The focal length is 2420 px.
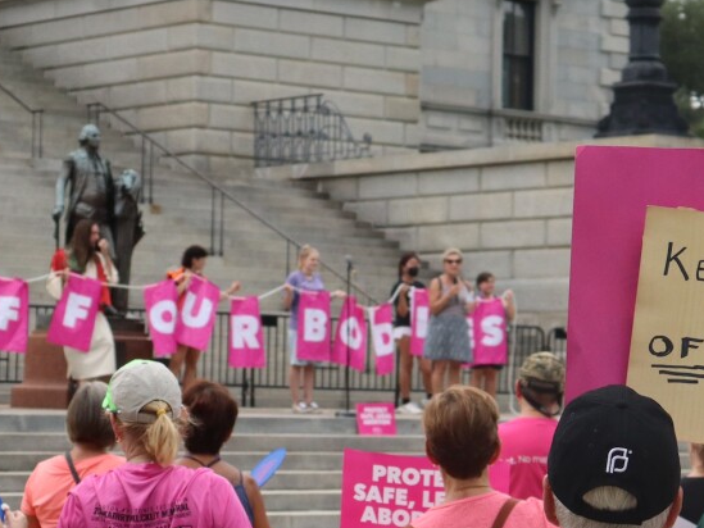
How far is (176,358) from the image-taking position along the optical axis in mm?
22308

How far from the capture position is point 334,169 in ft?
113

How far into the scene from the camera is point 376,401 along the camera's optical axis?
2550 cm

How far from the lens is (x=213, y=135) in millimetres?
35566

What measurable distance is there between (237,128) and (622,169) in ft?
102

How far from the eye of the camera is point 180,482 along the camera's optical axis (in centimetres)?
672

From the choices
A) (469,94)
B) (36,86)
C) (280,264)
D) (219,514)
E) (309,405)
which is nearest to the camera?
(219,514)

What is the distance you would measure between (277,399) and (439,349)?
9.12 ft

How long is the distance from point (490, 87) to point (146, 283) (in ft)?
84.8

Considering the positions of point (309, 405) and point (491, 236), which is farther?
point (491, 236)

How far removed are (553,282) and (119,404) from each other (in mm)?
24735

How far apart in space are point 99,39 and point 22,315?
16.8 meters

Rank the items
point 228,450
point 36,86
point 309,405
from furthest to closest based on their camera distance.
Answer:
point 36,86 > point 309,405 > point 228,450

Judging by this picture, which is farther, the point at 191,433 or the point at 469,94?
the point at 469,94

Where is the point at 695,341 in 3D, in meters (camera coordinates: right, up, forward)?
(0.70, -0.16, 4.88)

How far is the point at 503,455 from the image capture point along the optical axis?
892 cm

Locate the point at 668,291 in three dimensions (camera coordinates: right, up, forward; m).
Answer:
(0.64, -0.06, 4.89)

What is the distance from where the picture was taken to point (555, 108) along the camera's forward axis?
180ft

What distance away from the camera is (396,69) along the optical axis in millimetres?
38461

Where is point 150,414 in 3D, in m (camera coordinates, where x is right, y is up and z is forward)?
(-0.56, -0.42, 6.76)

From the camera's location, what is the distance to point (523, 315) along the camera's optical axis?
31524 millimetres

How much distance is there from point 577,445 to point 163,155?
104 feet

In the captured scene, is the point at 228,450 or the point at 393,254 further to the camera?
the point at 393,254
